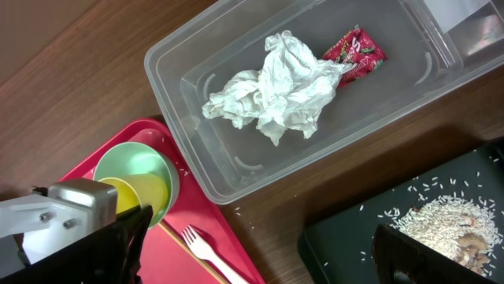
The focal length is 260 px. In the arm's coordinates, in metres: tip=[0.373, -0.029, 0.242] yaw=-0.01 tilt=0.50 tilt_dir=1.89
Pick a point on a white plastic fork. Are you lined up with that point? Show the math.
White plastic fork: pixel (201, 249)
Going straight down, the gripper lands at: (283, 176)
Gap right in the picture ~ -0.113 m
Gap up in the picture ~ -0.104 m
Picture right, in the arm's axes = (cos(yaw), sin(yaw)) = (cos(-0.01), sin(-0.01)) = (1.000, -0.010)
Picture up, in the arm's axes = (-sin(yaw), cos(yaw)) = (0.010, 1.000)
Move = gap right * picture right + gap up * picture up = -0.113 * (1.000, -0.010) + (-0.104) * (0.010, 1.000) = (-0.114, -0.103) m
Target = tip + move = (0.373, -0.029) + (-0.114, -0.103) = (0.259, -0.132) m
Length of the move = sqrt((-0.114)**2 + (-0.103)**2) = 0.154 m
Lined up (within 0.02 m)? 0.154 >= 0.02, so no
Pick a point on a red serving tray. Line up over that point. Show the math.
Red serving tray: pixel (170, 267)
Going straight down, the gripper lands at: (283, 176)
Gap right in the picture ~ -0.164 m
Gap up in the picture ~ -0.136 m
Picture right, in the arm's axes = (cos(yaw), sin(yaw)) = (cos(-0.01), sin(-0.01)) = (1.000, -0.010)
Picture up, in the arm's axes = (-sin(yaw), cos(yaw)) = (0.010, 1.000)
Move = gap right * picture right + gap up * picture up = -0.164 * (1.000, -0.010) + (-0.136) * (0.010, 1.000) = (-0.165, -0.134) m
Target = tip + move = (0.373, -0.029) + (-0.165, -0.134) = (0.208, -0.163) m
Length of the move = sqrt((-0.165)**2 + (-0.134)**2) = 0.213 m
Lined up before the move (within 0.02 m)? 0.213 >= 0.02, so no
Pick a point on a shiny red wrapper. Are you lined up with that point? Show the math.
Shiny red wrapper: pixel (356, 50)
Going straight down, the gripper lands at: (283, 176)
Gap right in the picture ~ 0.087 m
Gap up in the picture ~ 0.156 m
Picture right, in the arm's axes = (cos(yaw), sin(yaw)) = (cos(-0.01), sin(-0.01)) = (1.000, -0.010)
Picture up, in the arm's axes = (-sin(yaw), cos(yaw)) = (0.010, 1.000)
Move = gap right * picture right + gap up * picture up = 0.087 * (1.000, -0.010) + 0.156 * (0.010, 1.000) = (0.089, 0.155) m
Target = tip + move = (0.373, -0.029) + (0.089, 0.155) = (0.462, 0.126) m
Length of the move = sqrt(0.089**2 + 0.155**2) = 0.179 m
Lined up (within 0.02 m)? 0.179 >= 0.02, so no
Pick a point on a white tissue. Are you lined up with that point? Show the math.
White tissue: pixel (280, 94)
Going straight down, the gripper lands at: (283, 176)
Gap right in the picture ~ -0.002 m
Gap up in the picture ~ 0.101 m
Picture right, in the arm's axes = (cos(yaw), sin(yaw)) = (cos(-0.01), sin(-0.01)) = (1.000, -0.010)
Picture up, in the arm's axes = (-sin(yaw), cos(yaw)) = (0.010, 1.000)
Move = gap right * picture right + gap up * picture up = -0.002 * (1.000, -0.010) + 0.101 * (0.010, 1.000) = (-0.001, 0.101) m
Target = tip + move = (0.373, -0.029) + (-0.001, 0.101) = (0.372, 0.072) m
Length of the move = sqrt((-0.001)**2 + 0.101**2) = 0.101 m
Lined up (within 0.02 m)? 0.101 >= 0.02, so no
